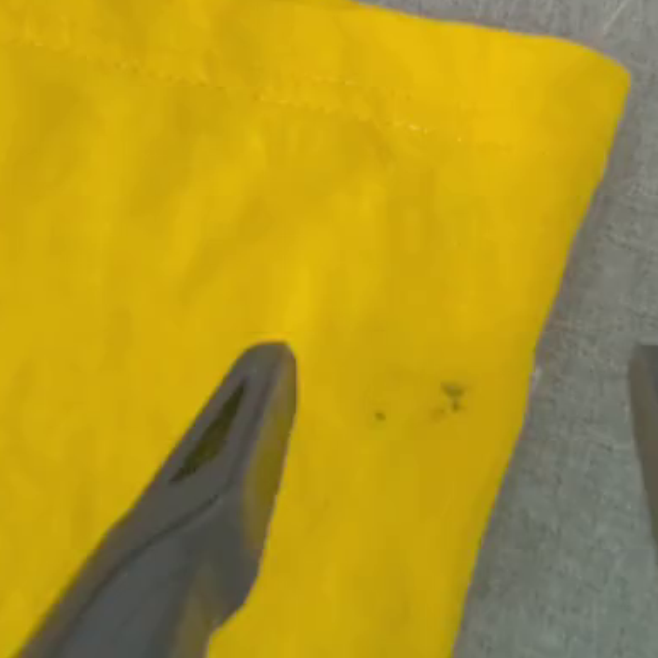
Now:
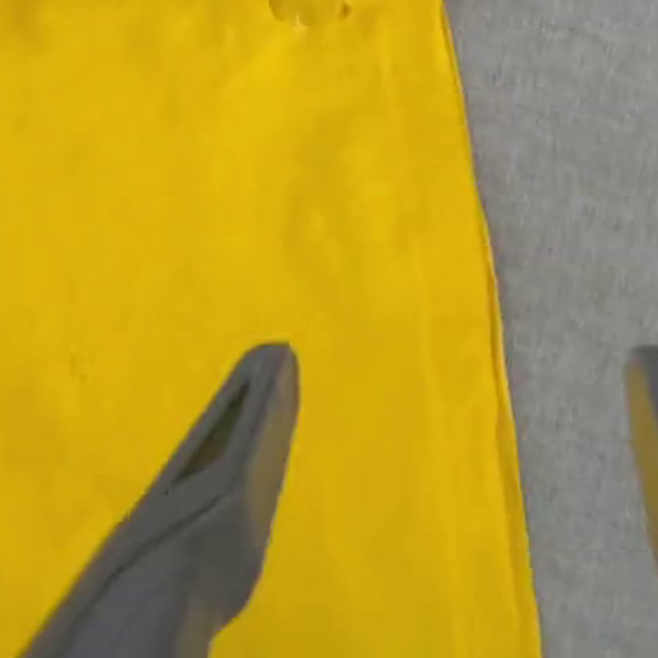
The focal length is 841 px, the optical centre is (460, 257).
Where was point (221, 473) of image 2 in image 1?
on the gripper
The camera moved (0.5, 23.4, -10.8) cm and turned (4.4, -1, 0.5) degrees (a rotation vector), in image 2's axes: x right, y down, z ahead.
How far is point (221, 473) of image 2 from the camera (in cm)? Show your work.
In image 1: it moves with the camera, so can't triangulate
Depth ≈ 8.5 cm
